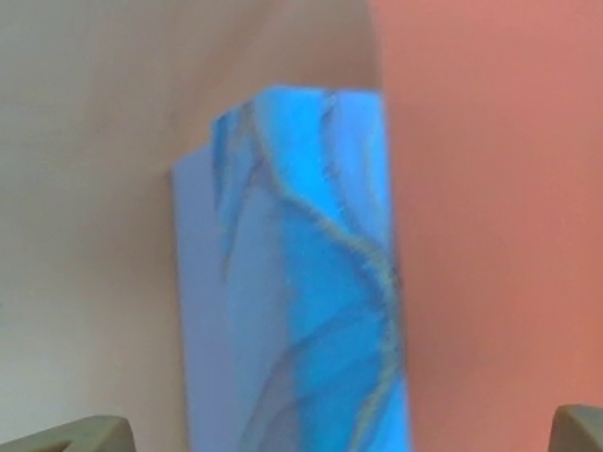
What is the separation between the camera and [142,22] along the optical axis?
0.160m

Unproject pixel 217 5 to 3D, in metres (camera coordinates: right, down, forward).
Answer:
(-0.022, -0.059, 0.170)

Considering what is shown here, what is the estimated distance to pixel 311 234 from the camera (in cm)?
10.1

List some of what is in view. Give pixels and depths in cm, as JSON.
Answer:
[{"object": "box", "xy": [289, 357], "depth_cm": 9.9}]

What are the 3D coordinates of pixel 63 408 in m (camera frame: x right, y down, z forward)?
(-0.054, 0.041, 0.148)

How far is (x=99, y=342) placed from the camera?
0.499 feet

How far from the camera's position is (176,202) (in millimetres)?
159

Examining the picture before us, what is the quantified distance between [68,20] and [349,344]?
0.105 metres

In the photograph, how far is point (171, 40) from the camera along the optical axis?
16.4cm

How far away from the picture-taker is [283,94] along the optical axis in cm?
10.0

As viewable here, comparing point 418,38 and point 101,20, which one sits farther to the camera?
point 418,38

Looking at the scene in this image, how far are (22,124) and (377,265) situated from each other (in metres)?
0.092

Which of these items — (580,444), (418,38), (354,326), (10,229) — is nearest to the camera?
(580,444)

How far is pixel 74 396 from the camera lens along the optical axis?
5.87 inches

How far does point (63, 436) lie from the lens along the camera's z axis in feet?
0.283

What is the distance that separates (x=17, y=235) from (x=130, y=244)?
2.5cm

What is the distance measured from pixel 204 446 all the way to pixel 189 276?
0.038m
